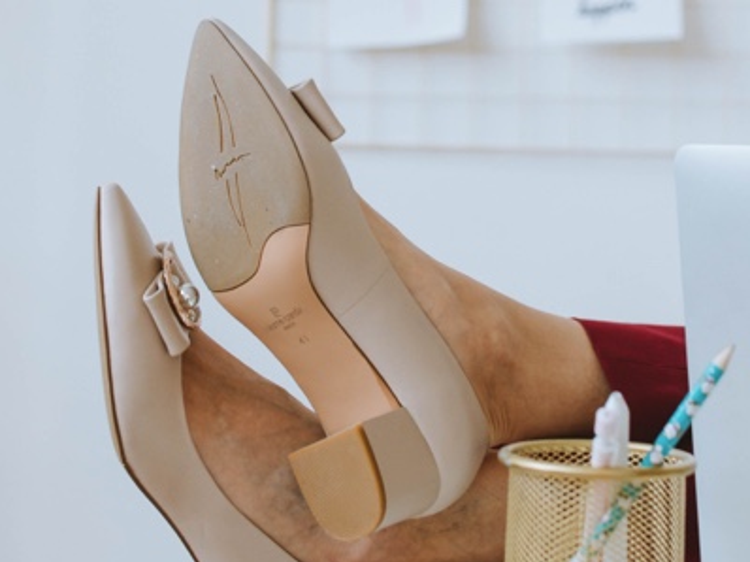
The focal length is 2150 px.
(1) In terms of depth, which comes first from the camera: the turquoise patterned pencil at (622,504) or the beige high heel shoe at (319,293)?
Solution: The turquoise patterned pencil.
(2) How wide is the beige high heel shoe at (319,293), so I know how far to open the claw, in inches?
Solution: Around 2.9 inches.
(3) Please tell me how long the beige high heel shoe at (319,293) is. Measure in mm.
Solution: Around 251 millimeters.
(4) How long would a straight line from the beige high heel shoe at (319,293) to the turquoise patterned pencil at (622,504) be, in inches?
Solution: Around 9.5 inches.
